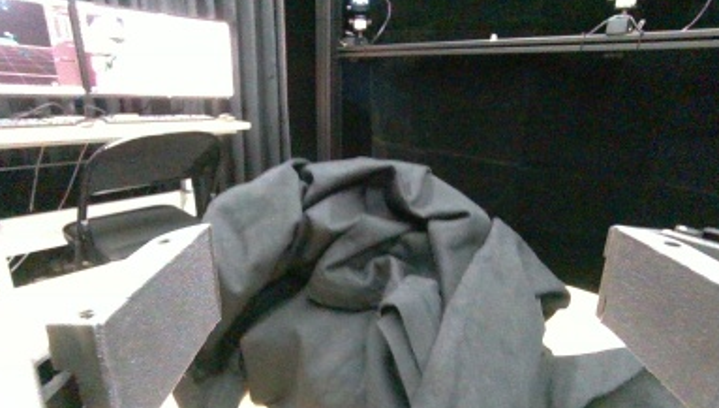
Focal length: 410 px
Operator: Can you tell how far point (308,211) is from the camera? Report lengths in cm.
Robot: About 26.4cm.
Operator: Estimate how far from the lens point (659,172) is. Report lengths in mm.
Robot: About 1026mm.
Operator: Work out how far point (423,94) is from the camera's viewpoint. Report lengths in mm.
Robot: About 1498mm.
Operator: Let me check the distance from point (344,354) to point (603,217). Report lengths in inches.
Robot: About 44.9in.
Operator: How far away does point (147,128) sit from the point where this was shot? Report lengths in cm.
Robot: About 157.8cm.
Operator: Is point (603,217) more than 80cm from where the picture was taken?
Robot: Yes.
